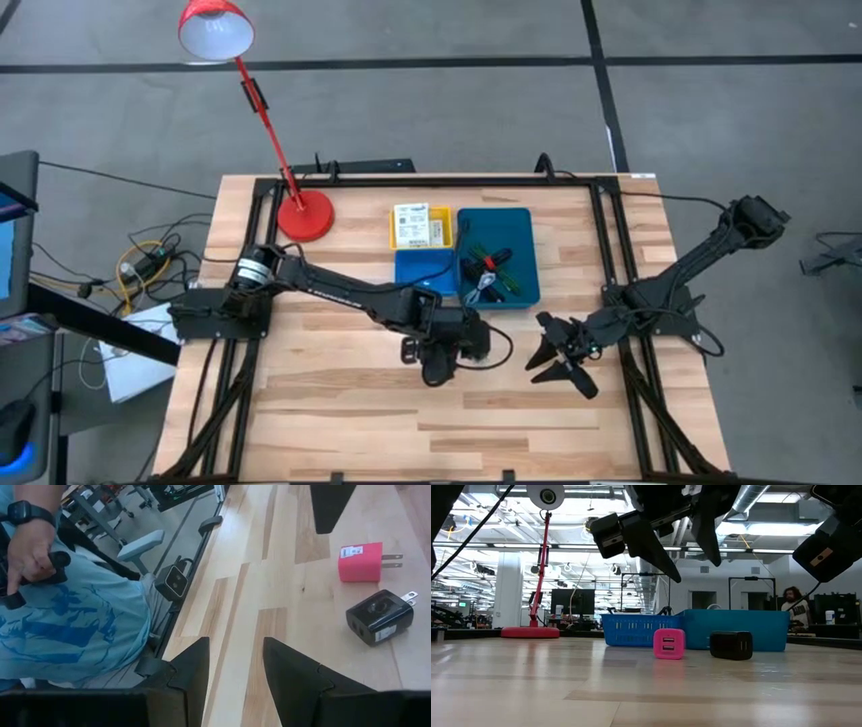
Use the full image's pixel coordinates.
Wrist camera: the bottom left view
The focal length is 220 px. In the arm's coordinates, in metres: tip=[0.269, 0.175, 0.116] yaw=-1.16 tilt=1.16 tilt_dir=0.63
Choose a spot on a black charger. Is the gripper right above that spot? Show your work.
Black charger: at (378, 617)
Where the gripper would land: (294, 717)
Error right in the image ≈ 0.092 m
Error up in the image ≈ 0.059 m
Image right, in the arm's axes = (cos(yaw), sin(yaw)) = (cos(-1.16), sin(-1.16)) = (0.399, -0.917)
Image up, in the arm's axes = (-sin(yaw), cos(yaw)) = (0.917, 0.399)
Move = error right × image right + error up × image up = 0.092 × (0.399, -0.917) + 0.059 × (0.917, 0.399) = (0.091, -0.061) m
Goal = tip + move = (0.269, 0.175) + (0.091, -0.061) = (0.360, 0.114) m
Length of the move = √(0.091² + (-0.061)²) = 0.110 m
Lined up (within 0.02 m)? 0.110 ≥ 0.02, so no
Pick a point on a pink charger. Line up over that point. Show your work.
Pink charger: at (360, 560)
Where the gripper would land: (294, 717)
Error right in the image ≈ 0.107 m
Error up in the image ≈ 0.130 m
Image right, in the arm's axes = (cos(yaw), sin(yaw)) = (cos(-1.16), sin(-1.16)) = (0.399, -0.917)
Image up, in the arm's axes = (-sin(yaw), cos(yaw)) = (0.917, 0.399)
Move = error right × image right + error up × image up = 0.107 × (0.399, -0.917) + 0.130 × (0.917, 0.399) = (0.162, -0.046) m
Goal = tip + move = (0.269, 0.175) + (0.162, -0.046) = (0.431, 0.129) m
Length of the move = √(0.162² + (-0.046)²) = 0.168 m
Already lined up (within 0.02 m)? 0.168 ≥ 0.02, so no
